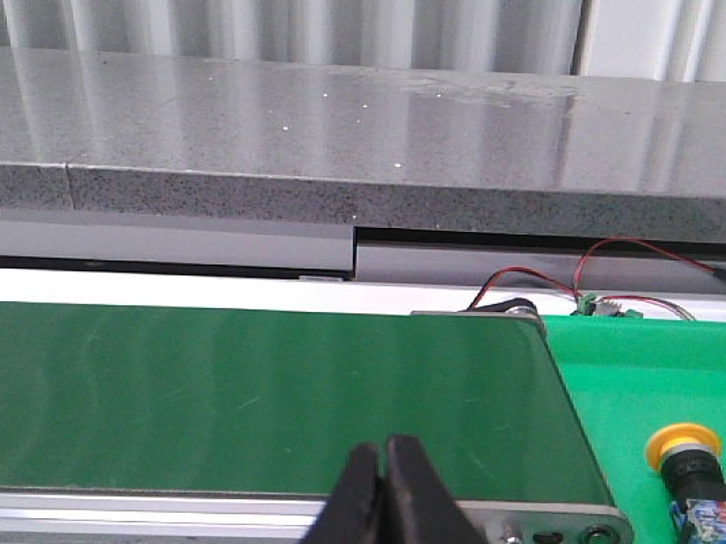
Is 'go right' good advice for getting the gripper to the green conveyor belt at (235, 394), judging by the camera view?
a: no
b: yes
a: no
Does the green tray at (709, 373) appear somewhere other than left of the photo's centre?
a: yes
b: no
a: yes
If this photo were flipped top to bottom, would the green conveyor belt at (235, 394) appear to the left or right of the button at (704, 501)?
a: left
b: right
a: left
